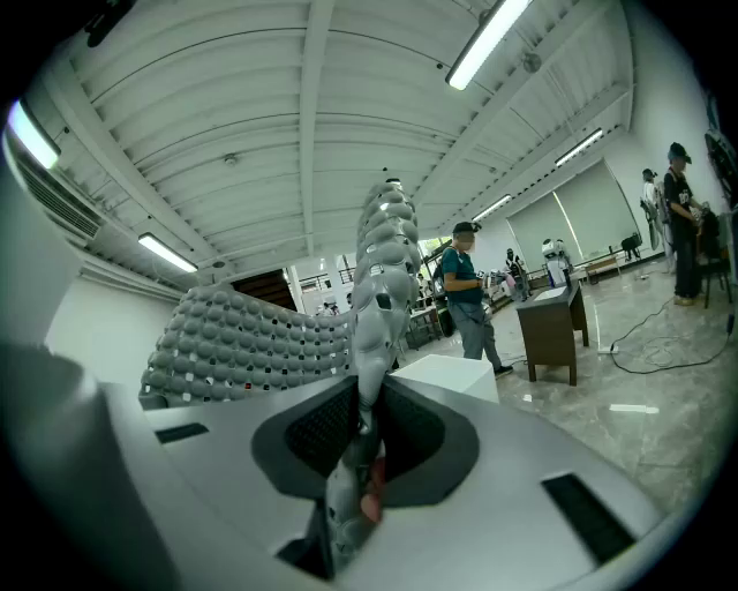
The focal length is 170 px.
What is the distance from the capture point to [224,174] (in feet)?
4.054

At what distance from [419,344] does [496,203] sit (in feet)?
12.507

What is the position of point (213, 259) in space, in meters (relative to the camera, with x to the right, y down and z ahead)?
(-2.481, -0.510, 2.210)

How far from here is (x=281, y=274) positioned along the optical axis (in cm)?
396.2

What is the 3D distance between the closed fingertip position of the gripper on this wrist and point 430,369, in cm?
140.4

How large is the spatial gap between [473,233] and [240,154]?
2320 mm

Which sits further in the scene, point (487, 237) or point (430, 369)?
point (487, 237)

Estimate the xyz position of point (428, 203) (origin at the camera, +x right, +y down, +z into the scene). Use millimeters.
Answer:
(1196, -1774, 3219)

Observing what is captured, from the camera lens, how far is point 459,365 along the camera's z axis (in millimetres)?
1150

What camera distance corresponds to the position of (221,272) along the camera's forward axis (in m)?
2.874

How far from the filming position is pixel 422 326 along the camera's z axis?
160.04 inches

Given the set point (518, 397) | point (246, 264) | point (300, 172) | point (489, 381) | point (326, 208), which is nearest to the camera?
point (489, 381)

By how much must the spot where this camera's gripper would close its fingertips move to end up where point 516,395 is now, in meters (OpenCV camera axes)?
(1.325, 0.885, 1.042)

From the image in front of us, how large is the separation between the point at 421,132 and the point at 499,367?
2794 millimetres

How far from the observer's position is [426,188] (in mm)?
2498

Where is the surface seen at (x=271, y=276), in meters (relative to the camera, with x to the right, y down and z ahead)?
(-2.343, -0.351, 3.841)

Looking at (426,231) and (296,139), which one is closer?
(296,139)

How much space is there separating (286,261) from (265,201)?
5.274 feet

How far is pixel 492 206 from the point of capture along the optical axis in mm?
3421

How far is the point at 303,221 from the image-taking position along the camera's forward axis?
8.354 feet

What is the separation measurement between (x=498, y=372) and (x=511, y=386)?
0.304 metres

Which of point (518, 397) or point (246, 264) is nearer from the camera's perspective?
point (518, 397)

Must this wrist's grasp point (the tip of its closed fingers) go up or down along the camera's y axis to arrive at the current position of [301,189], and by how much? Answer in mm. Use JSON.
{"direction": "up", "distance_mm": 1244}

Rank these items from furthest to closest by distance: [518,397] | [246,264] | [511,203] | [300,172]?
[511,203] → [246,264] → [300,172] → [518,397]

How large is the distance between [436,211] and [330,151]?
2903 mm

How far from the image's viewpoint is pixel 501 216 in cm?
424.1

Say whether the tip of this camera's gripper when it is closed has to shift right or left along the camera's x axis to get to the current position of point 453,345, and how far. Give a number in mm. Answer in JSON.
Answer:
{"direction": "right", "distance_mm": 1662}
